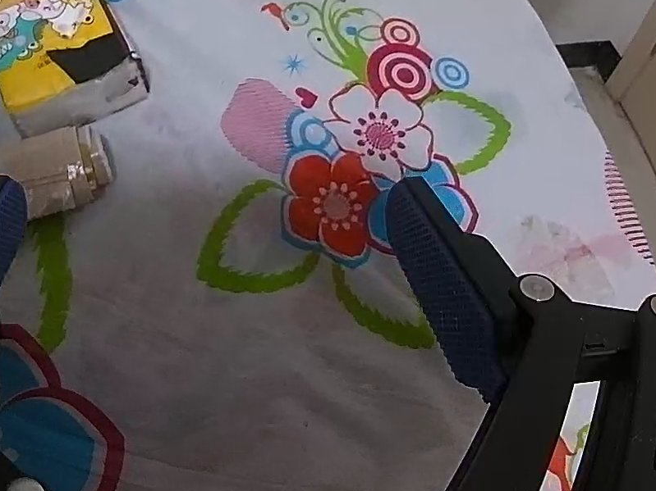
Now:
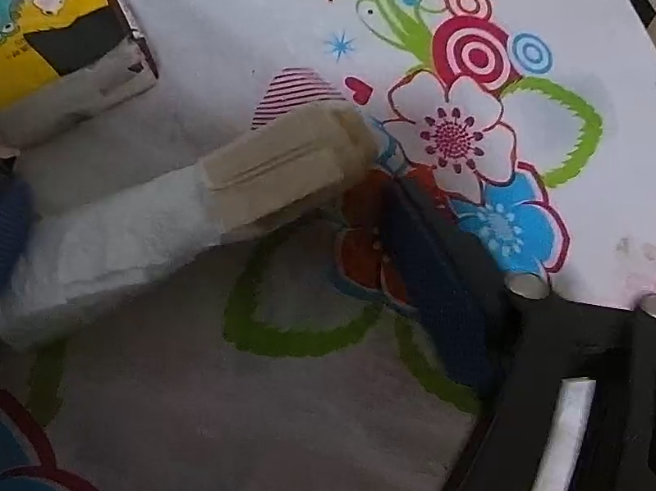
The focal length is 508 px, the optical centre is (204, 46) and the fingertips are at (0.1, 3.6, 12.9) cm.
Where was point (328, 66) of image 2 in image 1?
[283, 79]
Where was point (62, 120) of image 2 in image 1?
[72, 121]
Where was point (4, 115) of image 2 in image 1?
[27, 114]
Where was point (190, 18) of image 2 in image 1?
[175, 41]
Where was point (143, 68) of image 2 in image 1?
[138, 82]
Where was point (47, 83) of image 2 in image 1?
[64, 89]
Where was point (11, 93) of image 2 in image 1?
[36, 96]
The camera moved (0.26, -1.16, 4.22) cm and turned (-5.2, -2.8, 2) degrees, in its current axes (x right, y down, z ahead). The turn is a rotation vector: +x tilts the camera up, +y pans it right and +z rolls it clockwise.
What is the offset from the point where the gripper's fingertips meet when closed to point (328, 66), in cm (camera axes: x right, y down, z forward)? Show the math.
Match in image 1: (283, 79)
Lens distortion: small
With the camera's turn undone = (283, 79) rotated by (5.2, 2.8, -2) degrees = (309, 30)
Parallax in y = 30 - 66 = -36 px
Pixels from centre = 30 - 46 = -16 px
Depth = (focal length * move down - pixels from centre * move ahead) / parallax = (508 * (-1.16) - (-16) * 4.22) / (-36) = (-589.28 - (-67.52)) / (-36) = -521.76 / (-36) = 14.5 cm
Right of the camera = (x - centre x) * depth / focal length = (328 - 204) * 14.5 / 508 = 3.5 cm
Down from the camera = (y - centre y) * depth / focal length = (66 - 46) * 14.5 / 508 = 0.6 cm
From the fingertips = (right, down, depth) - fingertips = (3.5, 0.6, 14.5) - (0.1, 3.6, 12.9) = (3.4, -3.0, 1.6) cm
Between the fingers? no
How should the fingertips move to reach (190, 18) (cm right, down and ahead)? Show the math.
Match in image 1: (175, 41)
Lens distortion: small
With the camera's turn undone = (175, 41) rotated by (5.2, 2.8, -2) degrees = (199, -5)
Parallax in y = -5 - 18 = -23 px
Pixels from centre = -5 - 46 = -51 px
Depth = (focal length * move down - pixels from centre * move ahead) / parallax = (508 * (-1.16) - (-51) * 4.22) / (-23) = (-589.28 - (-215.22)) / (-23) = -374.06 / (-23) = 16.3 cm
Right of the camera = (x - centre x) * depth / focal length = (190 - 204) * 16.3 / 508 = -0.4 cm
Down from the camera = (y - centre y) * depth / focal length = (18 - 46) * 16.3 / 508 = -0.9 cm
From the fingertips = (right, down, depth) - fingertips = (-0.4, -0.9, 16.3) - (0.1, 3.6, 12.9) = (-0.5, -4.5, 3.4) cm
Between the fingers? no
